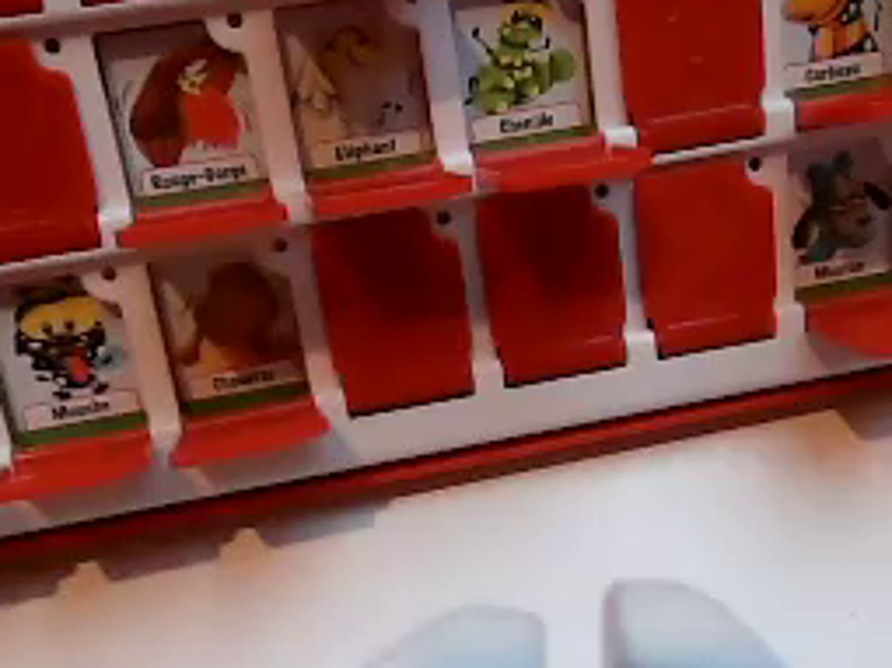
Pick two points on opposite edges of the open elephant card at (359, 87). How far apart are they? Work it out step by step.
Actual size ≈ 2.5 cm
Edges: (290, 99), (424, 77)
Apparent size = √((424 - 290)² + (99 - 77)²) = 136 px
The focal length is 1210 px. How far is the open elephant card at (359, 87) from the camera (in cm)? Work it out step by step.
Distance = focal length · actual size / apparent size = 1210 · 2.5 / 136 = 22.2 cm
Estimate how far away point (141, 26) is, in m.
0.208
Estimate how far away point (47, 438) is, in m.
0.232
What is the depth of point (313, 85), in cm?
22.2
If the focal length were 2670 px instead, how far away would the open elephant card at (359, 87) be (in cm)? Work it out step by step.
Distance = focal length · actual size / apparent size = 2670 · 2.5 / 136 = 49.1 cm
